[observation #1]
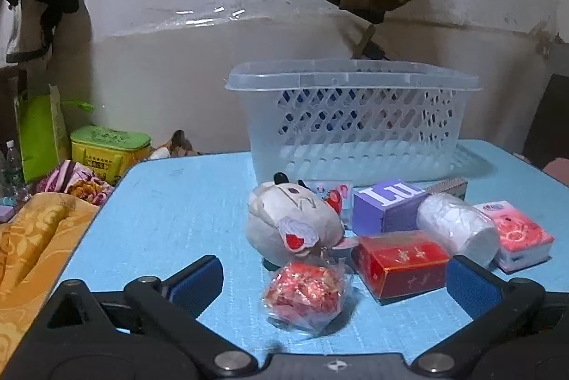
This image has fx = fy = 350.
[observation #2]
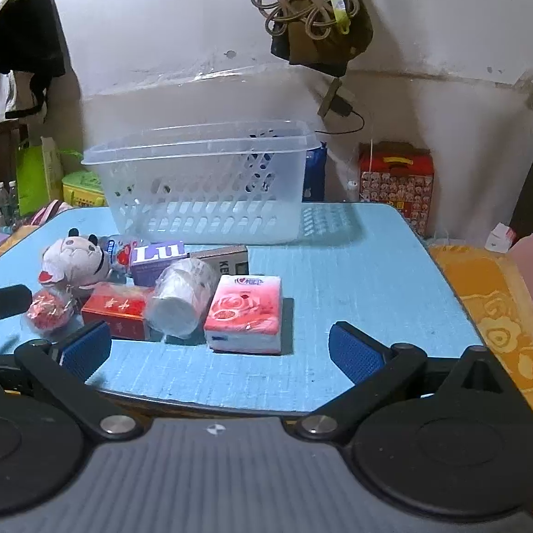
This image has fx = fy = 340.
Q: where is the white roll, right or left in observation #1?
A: Right
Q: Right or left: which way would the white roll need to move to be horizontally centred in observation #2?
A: Right
